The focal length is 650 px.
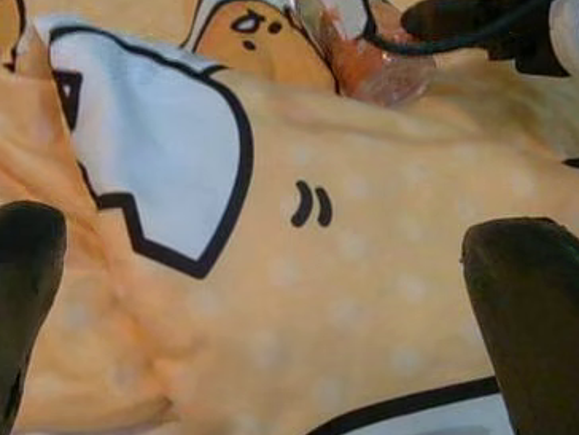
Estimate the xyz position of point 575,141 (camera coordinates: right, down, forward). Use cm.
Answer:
(16.5, -4.5, 39.5)

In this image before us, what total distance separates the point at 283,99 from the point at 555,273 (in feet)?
0.771

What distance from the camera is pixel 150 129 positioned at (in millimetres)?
269

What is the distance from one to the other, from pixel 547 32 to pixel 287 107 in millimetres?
132

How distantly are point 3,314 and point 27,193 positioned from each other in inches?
8.71

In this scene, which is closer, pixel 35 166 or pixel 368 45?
pixel 35 166

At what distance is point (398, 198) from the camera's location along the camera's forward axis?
284 millimetres

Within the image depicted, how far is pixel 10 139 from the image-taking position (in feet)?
0.933

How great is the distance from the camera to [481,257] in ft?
0.337

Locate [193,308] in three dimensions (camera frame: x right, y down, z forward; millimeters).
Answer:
(-35, 33, 238)

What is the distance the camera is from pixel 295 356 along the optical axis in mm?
241

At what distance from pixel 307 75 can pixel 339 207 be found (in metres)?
0.145

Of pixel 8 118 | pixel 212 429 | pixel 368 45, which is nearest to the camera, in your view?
pixel 212 429

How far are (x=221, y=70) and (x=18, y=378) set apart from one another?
247 mm

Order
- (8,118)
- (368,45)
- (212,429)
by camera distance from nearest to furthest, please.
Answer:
(212,429), (8,118), (368,45)

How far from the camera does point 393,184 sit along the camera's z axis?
288 millimetres

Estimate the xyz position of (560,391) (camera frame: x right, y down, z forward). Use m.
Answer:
(0.032, 0.020, 0.083)

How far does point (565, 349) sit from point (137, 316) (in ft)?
0.599

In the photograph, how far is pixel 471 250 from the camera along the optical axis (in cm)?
10.7

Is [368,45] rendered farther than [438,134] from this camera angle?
Yes

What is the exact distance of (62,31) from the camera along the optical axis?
0.274 meters

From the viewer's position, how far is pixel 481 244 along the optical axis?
10.3cm

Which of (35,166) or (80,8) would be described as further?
(80,8)
